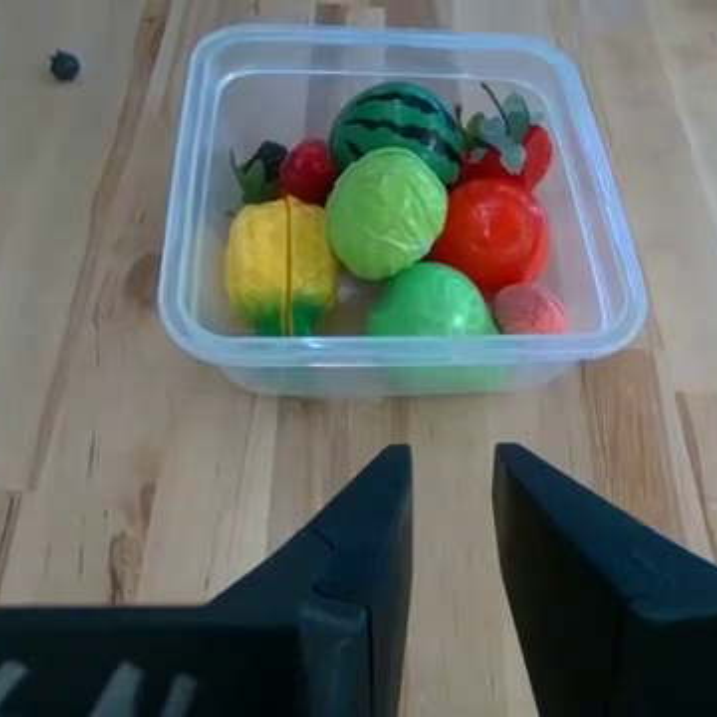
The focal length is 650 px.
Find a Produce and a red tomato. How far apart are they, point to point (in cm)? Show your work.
Produce: at (385, 206), depth ≈ 24.4 cm
Red tomato: at (492, 241), depth ≈ 27.1 cm
Offset in the image plane ≈ 4.5 cm
Depth offset = 27.1 − 24.4 = 2.7 cm
Straight-line distance = √(offset in the image plane² + depth offset²) = √(4.5² + 2.7²) = 5.2 cm
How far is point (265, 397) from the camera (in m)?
0.276
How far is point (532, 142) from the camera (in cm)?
28.9
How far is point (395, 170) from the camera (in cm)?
24.7
